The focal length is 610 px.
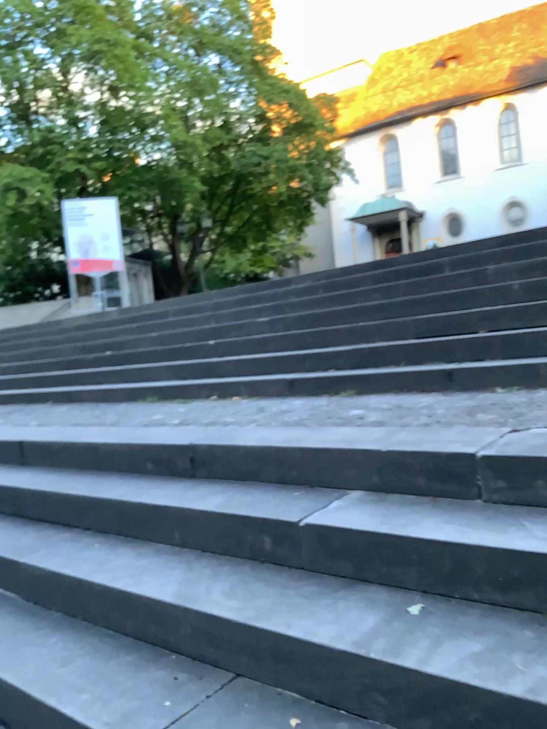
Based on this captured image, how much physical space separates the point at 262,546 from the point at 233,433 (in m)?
0.79

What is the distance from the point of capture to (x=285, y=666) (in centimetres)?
145

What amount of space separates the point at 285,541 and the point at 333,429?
69 cm

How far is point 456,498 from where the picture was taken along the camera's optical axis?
1802 millimetres

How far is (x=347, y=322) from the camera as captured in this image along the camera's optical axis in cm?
486

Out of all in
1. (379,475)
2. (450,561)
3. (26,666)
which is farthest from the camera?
(379,475)

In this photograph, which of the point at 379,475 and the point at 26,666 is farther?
the point at 379,475

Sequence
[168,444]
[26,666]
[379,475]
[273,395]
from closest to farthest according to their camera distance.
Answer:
[26,666] → [379,475] → [168,444] → [273,395]

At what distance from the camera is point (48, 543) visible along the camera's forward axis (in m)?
2.37

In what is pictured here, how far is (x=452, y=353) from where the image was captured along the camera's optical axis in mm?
3744

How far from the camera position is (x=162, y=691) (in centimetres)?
150

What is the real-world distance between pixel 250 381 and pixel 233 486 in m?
2.29

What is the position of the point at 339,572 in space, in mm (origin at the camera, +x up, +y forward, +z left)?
(-603, 1707, -187)

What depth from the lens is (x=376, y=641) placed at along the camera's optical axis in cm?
135

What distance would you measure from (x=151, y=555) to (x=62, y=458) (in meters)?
1.26

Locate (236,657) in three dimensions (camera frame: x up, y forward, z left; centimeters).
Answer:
(-76, 154, 9)

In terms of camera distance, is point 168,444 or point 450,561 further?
point 168,444

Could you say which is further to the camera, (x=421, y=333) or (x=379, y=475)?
(x=421, y=333)

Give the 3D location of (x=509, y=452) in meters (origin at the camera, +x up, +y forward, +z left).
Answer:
(-0.28, 1.75, -0.68)

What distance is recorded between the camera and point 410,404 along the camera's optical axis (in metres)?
2.85

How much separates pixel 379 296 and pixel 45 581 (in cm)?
349

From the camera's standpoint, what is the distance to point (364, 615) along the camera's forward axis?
57.7 inches

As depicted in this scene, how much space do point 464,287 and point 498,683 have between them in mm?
3642
